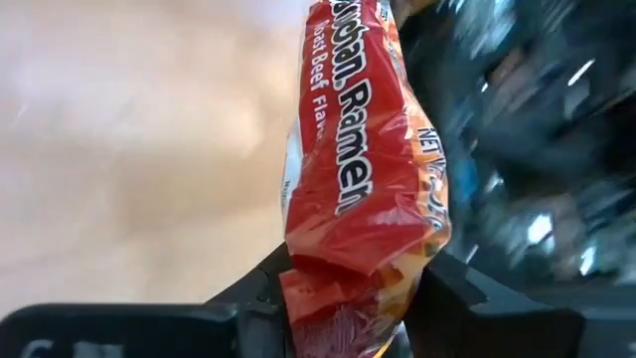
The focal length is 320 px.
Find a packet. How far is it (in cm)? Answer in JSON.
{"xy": [365, 184], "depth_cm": 7.5}
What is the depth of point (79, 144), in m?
0.14
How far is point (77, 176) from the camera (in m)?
0.14
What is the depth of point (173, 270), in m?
0.18
